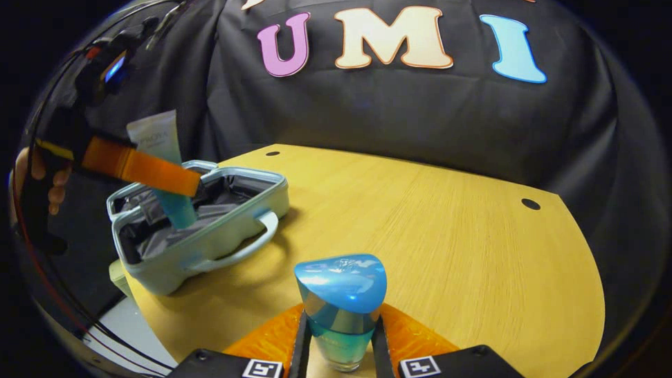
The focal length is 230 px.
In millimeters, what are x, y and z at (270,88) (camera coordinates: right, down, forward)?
(-279, -493, 842)

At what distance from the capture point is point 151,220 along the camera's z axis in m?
0.349

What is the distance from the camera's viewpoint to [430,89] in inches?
23.36

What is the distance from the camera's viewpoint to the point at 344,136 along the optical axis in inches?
31.78

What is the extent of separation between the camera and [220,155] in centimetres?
110.9

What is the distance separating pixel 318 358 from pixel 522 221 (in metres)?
0.509

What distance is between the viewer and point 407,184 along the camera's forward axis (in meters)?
0.555

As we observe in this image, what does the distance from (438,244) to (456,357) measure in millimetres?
312

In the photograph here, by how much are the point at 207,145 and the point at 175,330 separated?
3.582ft

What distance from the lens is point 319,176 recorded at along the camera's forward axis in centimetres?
61.8

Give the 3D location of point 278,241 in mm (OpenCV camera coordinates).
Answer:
(-100, 102, 364)

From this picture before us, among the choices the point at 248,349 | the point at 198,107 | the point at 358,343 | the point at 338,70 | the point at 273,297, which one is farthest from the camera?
the point at 198,107

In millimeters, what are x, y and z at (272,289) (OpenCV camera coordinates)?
(-89, 154, 269)

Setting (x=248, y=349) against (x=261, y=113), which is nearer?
(x=248, y=349)

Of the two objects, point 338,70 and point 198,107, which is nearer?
point 338,70

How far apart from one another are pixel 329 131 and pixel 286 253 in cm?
61.6

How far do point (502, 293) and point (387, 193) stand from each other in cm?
35.1

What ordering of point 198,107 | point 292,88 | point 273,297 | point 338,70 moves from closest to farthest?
point 273,297 < point 338,70 < point 292,88 < point 198,107

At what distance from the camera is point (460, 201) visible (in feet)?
1.541

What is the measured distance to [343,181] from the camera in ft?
1.897

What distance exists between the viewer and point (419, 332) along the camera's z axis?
0.290 feet

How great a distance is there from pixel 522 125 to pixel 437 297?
2.128ft

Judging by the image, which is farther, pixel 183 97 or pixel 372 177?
pixel 183 97
